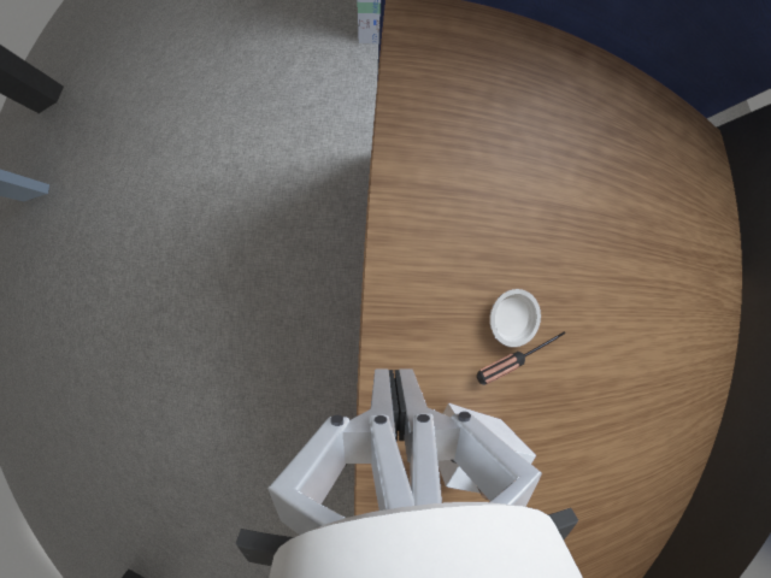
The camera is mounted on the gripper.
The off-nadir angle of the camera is 3 deg.
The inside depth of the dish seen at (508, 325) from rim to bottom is 1.0 centimetres.
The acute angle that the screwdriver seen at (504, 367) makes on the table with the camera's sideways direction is 23 deg.
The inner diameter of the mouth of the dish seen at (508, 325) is 4.5 centimetres.
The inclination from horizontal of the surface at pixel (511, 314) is 0 deg.
